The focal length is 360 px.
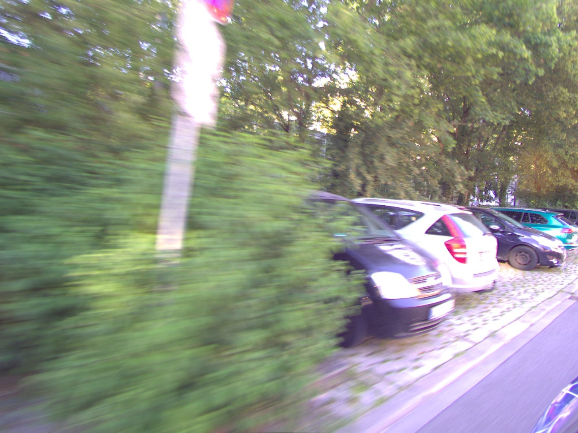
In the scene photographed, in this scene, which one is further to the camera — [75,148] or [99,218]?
[75,148]

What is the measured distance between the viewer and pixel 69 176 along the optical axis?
161 inches

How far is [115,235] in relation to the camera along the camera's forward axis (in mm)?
2296

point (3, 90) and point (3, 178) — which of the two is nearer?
point (3, 178)

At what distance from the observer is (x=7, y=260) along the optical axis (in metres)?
2.93

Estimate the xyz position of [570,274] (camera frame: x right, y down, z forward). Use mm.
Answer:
(6759, 1335, 8675)

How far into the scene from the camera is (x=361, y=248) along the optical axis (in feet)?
12.0

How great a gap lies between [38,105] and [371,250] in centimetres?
387

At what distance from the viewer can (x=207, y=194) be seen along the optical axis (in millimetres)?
3114

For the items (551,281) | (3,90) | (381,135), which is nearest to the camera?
(3,90)

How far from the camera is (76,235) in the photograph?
2836 mm

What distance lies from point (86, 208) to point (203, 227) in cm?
93

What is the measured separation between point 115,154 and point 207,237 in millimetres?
3028

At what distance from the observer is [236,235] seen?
2453 mm

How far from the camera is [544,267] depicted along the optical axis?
9290 mm

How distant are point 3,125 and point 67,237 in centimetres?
226

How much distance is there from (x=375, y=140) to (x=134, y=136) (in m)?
6.22

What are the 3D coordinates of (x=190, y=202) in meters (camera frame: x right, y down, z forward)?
(-0.71, -0.10, 2.58)

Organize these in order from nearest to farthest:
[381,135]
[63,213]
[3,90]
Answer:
[63,213], [3,90], [381,135]

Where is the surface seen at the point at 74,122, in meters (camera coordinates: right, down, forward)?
(-2.33, -0.98, 3.86)

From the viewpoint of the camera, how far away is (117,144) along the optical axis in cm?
480

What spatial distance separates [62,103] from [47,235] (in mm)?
1887

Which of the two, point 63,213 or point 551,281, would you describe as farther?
point 551,281
